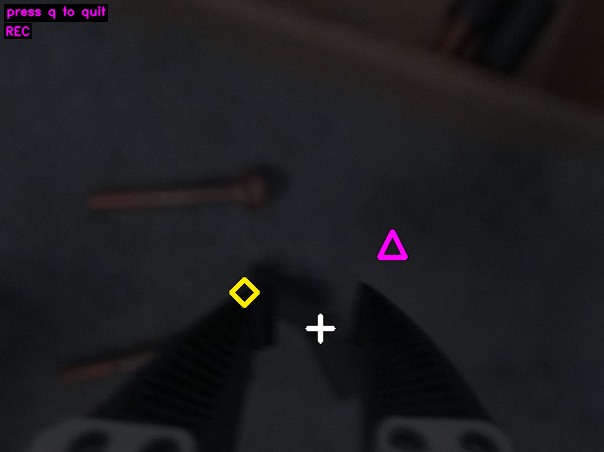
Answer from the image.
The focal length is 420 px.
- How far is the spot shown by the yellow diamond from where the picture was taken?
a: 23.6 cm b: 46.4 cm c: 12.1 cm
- c
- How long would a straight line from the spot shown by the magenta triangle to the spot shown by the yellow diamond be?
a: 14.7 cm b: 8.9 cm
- b
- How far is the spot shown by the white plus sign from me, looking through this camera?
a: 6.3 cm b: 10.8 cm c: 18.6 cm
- c
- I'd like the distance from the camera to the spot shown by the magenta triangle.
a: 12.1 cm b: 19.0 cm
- b
